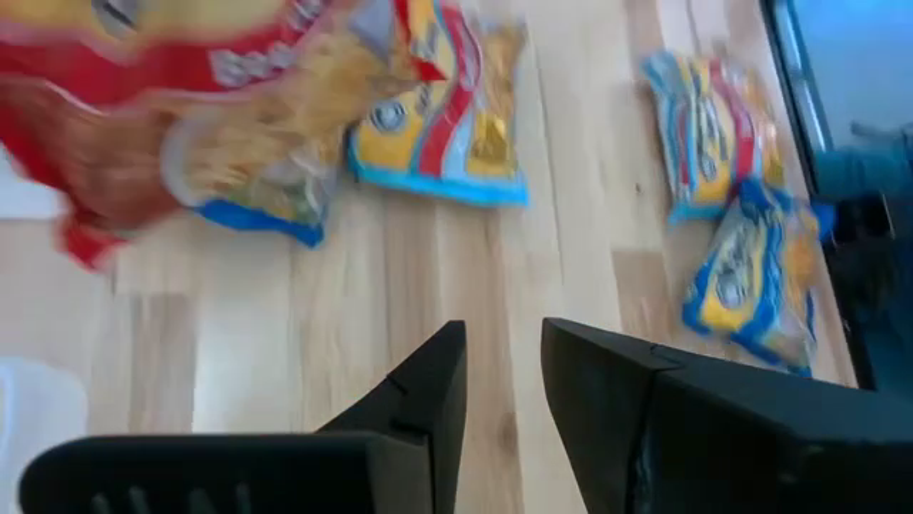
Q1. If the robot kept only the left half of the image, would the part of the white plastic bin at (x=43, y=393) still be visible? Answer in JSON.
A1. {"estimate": "yes"}

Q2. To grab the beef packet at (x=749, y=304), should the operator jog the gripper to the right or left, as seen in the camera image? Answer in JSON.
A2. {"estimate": "right"}

